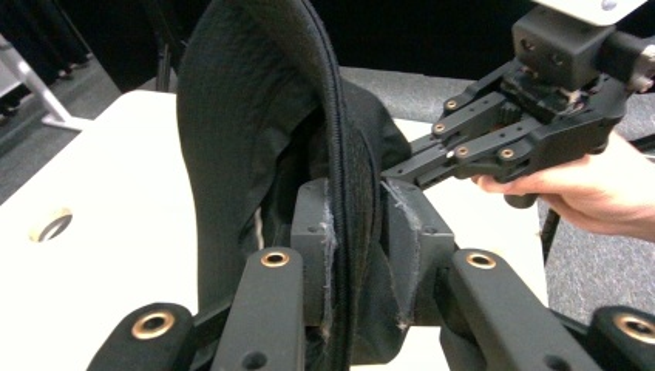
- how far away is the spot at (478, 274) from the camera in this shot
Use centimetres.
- 7 centimetres
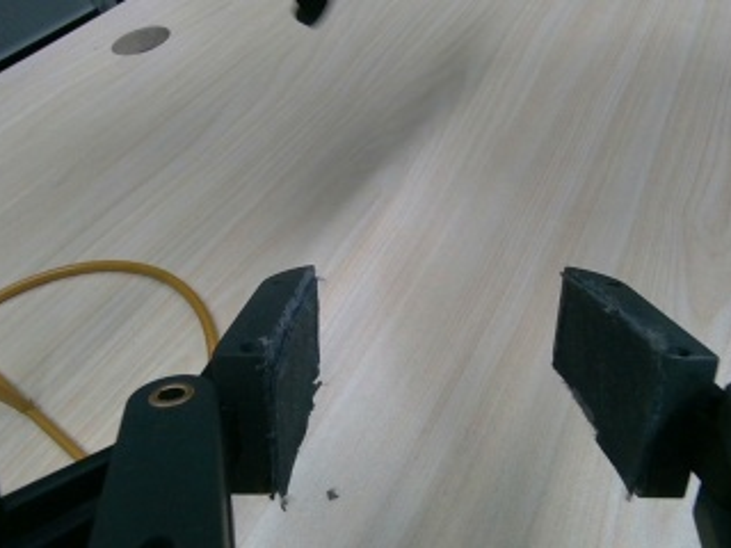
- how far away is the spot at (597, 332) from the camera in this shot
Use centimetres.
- 9 centimetres
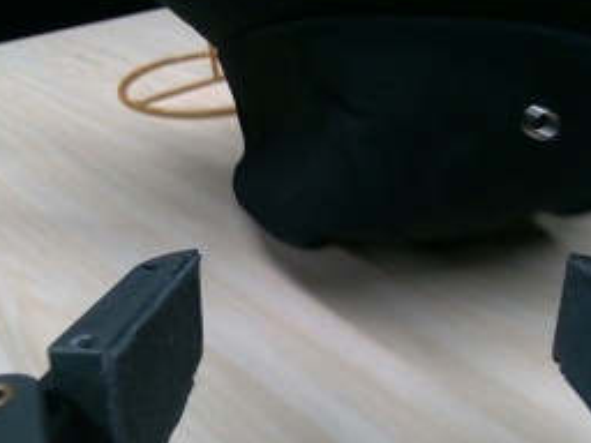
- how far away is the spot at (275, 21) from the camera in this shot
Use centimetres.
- 17 centimetres
